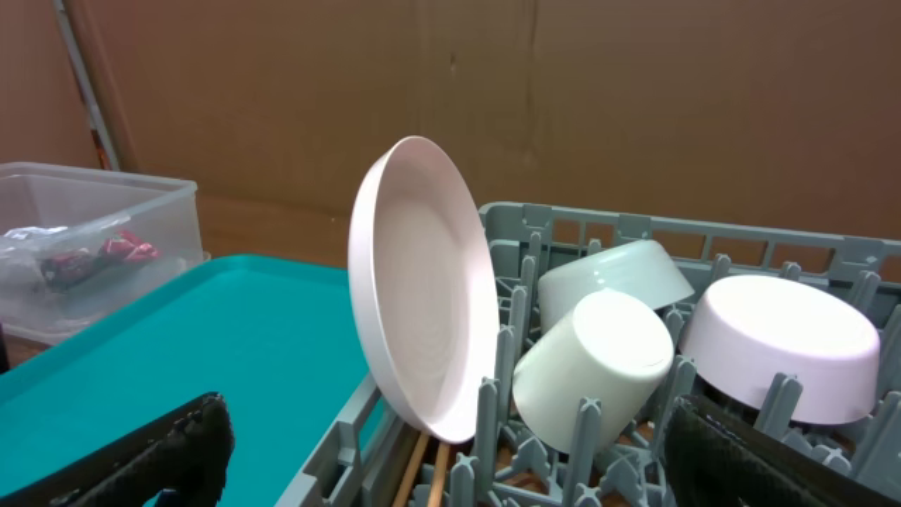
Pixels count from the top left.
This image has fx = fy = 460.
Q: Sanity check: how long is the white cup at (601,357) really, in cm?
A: 10
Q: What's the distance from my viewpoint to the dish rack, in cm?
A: 20
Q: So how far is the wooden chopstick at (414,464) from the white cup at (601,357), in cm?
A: 13
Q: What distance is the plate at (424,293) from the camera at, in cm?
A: 30
